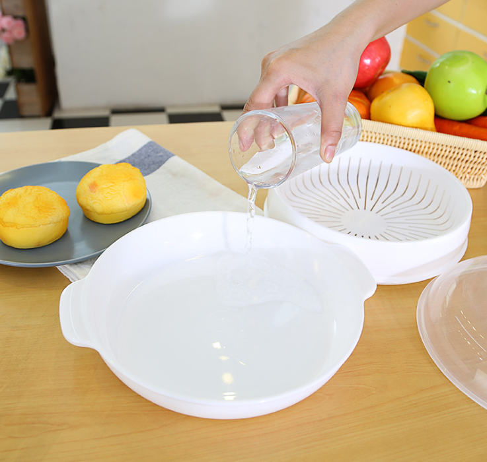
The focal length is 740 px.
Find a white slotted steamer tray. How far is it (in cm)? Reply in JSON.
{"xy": [382, 211], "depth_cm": 84.0}
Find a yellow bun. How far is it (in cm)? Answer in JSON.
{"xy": [112, 193], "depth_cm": 77.8}
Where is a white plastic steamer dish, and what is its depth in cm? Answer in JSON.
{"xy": [221, 312], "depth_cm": 69.3}
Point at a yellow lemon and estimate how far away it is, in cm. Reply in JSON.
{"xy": [405, 107], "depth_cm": 88.2}
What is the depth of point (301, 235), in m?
0.742
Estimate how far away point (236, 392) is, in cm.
62.5
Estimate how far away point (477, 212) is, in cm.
89.1
